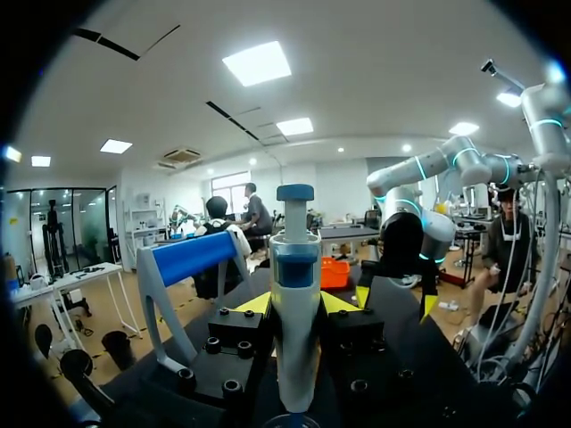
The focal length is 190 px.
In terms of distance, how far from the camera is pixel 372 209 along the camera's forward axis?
485.0 cm

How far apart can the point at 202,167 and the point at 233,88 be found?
10.773 ft

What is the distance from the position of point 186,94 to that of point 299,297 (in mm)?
2614

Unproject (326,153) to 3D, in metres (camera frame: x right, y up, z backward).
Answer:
(0.845, 1.855, -4.777)

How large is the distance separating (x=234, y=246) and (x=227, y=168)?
5285 millimetres

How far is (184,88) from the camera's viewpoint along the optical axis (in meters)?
1.513

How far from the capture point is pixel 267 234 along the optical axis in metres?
2.883

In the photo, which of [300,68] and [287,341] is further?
[300,68]

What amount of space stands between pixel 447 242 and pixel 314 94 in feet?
8.453

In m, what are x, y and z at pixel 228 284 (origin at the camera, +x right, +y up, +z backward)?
(-0.525, -0.495, -1.401)

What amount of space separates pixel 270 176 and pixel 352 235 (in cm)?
431.3

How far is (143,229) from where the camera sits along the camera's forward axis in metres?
3.418

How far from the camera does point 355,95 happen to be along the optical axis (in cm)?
217.3

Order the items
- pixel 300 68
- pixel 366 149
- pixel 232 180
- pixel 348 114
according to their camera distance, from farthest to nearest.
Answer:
pixel 232 180 > pixel 366 149 > pixel 348 114 > pixel 300 68

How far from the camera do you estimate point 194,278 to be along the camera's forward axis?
1.411 m

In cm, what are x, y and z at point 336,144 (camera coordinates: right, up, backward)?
(98.1, 183.7, -404.6)

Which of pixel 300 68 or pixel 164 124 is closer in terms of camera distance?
pixel 300 68

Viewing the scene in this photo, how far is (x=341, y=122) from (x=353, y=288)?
331.5 cm

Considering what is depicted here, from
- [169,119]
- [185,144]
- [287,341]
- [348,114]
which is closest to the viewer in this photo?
[287,341]

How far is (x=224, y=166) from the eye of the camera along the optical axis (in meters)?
4.911

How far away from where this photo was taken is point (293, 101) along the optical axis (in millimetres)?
2315

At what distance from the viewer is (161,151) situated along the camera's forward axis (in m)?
3.050
